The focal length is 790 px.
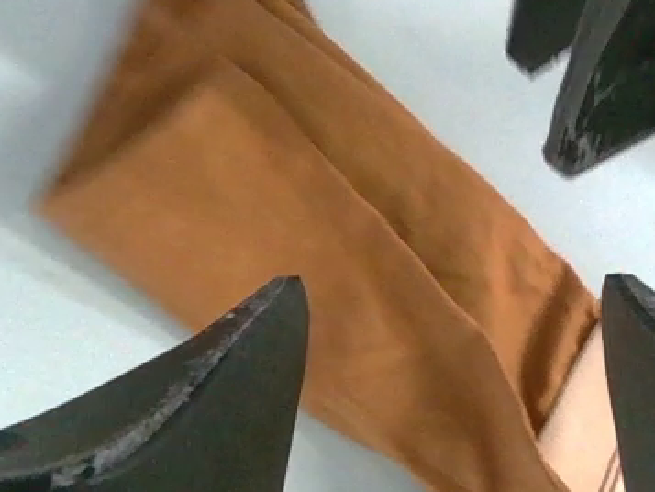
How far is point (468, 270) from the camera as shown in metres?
0.249

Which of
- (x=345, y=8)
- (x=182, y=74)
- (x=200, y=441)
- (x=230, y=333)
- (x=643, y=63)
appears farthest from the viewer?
(x=345, y=8)

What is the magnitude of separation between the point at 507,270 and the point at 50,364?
139 millimetres

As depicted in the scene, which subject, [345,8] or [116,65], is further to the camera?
[345,8]

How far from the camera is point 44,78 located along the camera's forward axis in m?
0.252

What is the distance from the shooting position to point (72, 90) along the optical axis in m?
0.254

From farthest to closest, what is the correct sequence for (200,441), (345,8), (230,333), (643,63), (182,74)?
1. (345,8)
2. (182,74)
3. (643,63)
4. (230,333)
5. (200,441)

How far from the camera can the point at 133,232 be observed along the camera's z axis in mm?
231

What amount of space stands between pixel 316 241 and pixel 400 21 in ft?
0.326

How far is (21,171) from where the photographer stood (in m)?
0.246

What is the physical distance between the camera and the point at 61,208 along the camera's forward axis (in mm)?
228

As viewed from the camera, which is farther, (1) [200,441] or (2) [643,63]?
(2) [643,63]

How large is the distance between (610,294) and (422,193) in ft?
0.412

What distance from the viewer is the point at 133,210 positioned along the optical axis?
22.9 centimetres

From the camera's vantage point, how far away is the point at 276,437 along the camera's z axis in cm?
11.6

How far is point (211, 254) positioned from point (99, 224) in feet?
0.101

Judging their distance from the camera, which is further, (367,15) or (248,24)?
(367,15)

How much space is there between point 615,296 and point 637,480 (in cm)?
3.1

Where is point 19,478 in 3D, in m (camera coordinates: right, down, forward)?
(-0.020, 0.015, 0.056)

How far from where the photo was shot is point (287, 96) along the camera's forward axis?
0.787 feet

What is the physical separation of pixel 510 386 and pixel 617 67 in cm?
10.1

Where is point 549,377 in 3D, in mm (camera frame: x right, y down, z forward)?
(74, 44, 258)

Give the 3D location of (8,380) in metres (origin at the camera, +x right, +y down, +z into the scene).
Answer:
(-0.086, 0.036, 0.237)
